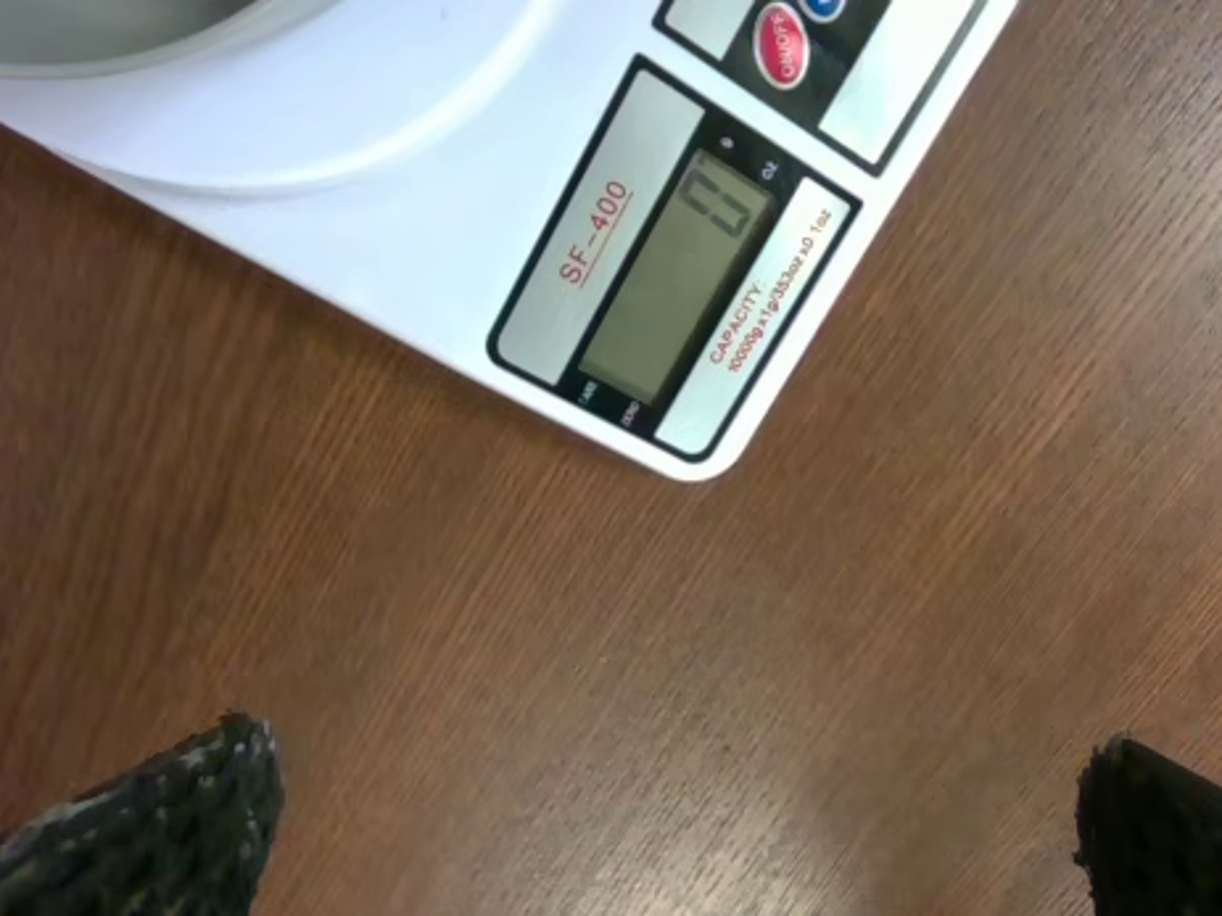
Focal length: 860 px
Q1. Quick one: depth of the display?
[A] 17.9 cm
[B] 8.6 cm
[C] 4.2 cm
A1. A

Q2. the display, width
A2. 1.8 cm.

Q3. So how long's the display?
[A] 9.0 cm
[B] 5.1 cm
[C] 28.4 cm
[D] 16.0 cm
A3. B

